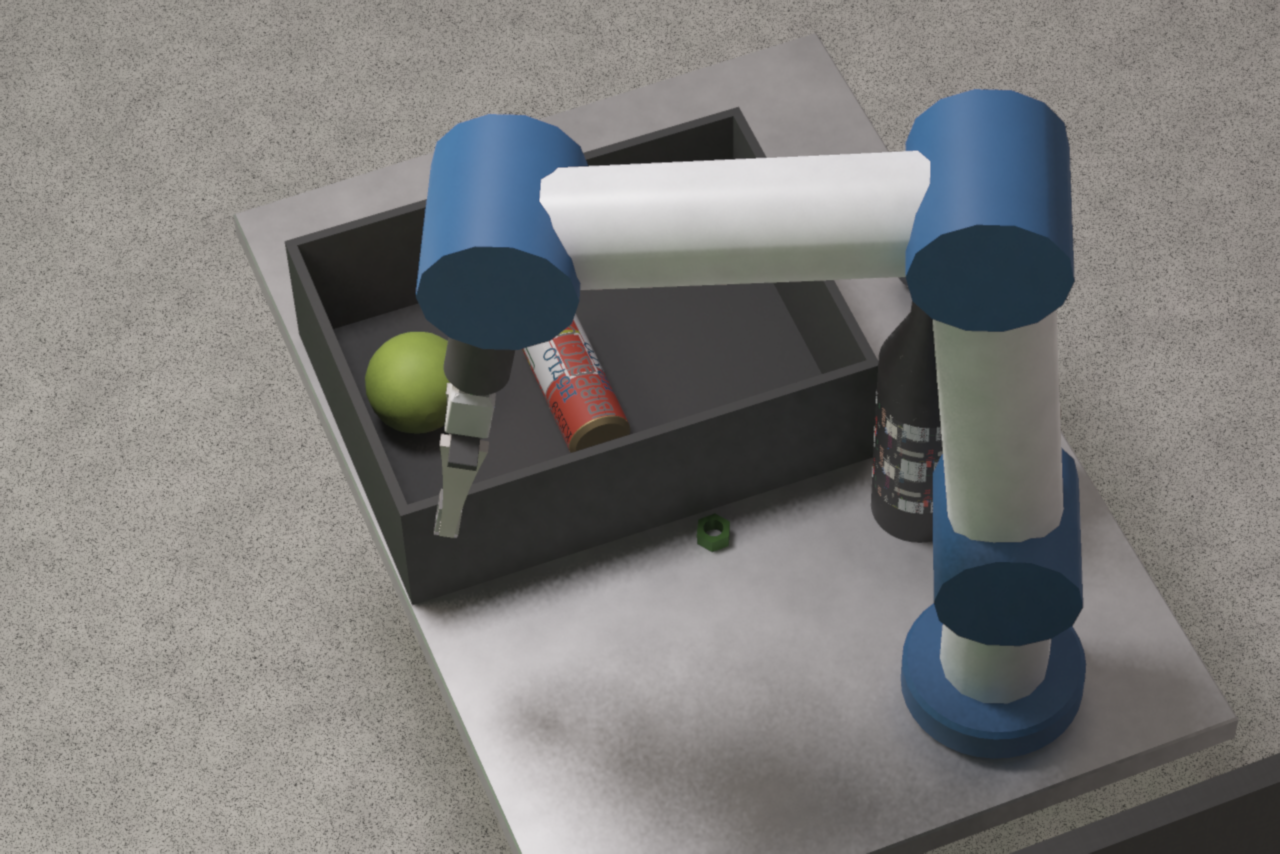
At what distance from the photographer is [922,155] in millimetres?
2245

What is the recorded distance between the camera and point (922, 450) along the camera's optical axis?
2678mm

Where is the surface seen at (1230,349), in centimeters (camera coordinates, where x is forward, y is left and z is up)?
(373.8, -63.8, 8.4)

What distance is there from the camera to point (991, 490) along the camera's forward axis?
2424 mm

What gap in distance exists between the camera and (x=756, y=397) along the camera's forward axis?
2715 millimetres

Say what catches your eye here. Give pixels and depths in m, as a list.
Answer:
- can (577, 389): 2.806 m

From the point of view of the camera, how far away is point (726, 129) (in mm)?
2910

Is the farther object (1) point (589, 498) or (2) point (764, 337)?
(2) point (764, 337)

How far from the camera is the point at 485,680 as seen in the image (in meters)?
2.701

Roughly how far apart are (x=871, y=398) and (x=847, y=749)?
0.292 m

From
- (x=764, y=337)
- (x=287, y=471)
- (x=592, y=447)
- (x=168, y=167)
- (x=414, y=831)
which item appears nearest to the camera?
(x=592, y=447)

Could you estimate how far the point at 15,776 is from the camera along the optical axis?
343.6 cm

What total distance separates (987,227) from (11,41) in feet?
7.007

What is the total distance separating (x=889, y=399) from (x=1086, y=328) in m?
1.151

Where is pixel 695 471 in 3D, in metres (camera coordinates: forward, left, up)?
(2.750, -0.044, -0.035)

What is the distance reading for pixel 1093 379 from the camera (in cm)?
371.6

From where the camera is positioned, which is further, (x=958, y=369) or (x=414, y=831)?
(x=414, y=831)

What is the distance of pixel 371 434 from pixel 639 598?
251 millimetres
